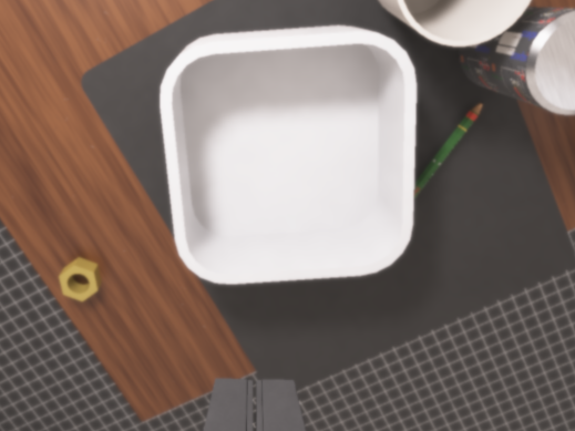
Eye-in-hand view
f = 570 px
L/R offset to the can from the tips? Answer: 0.187m right
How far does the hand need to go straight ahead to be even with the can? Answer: 0.244m
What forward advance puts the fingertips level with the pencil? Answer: 0.357m
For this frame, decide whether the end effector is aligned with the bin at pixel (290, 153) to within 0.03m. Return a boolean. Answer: false
